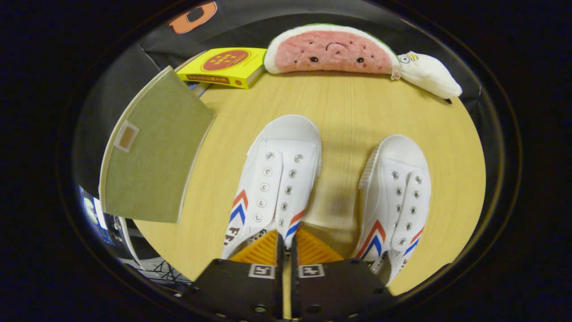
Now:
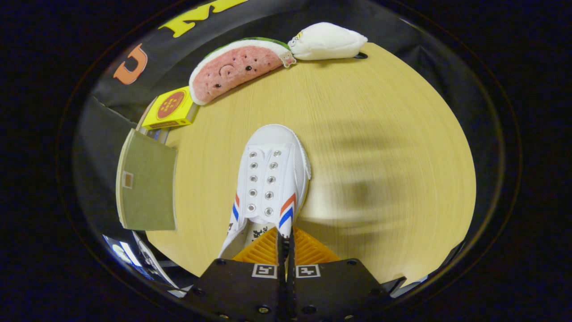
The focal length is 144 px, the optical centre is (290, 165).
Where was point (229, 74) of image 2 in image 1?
[337, 54]
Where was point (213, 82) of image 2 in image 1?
[312, 52]
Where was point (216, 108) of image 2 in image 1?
[294, 83]
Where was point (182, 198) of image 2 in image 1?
[203, 184]
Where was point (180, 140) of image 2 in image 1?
[222, 103]
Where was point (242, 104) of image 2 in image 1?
[338, 93]
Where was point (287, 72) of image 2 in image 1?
[388, 84]
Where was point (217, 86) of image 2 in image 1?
[313, 59]
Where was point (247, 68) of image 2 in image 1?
[359, 59]
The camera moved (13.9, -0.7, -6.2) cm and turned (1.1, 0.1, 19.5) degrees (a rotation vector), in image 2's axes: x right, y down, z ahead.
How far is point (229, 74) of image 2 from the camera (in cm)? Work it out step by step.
In image 1: (337, 54)
Lens distortion: too large to triangulate
Depth by eye ≈ 23.4 cm
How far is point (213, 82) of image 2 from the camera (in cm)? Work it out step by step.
In image 1: (312, 52)
Lens distortion: too large to triangulate
Depth by eye ≈ 24.0 cm
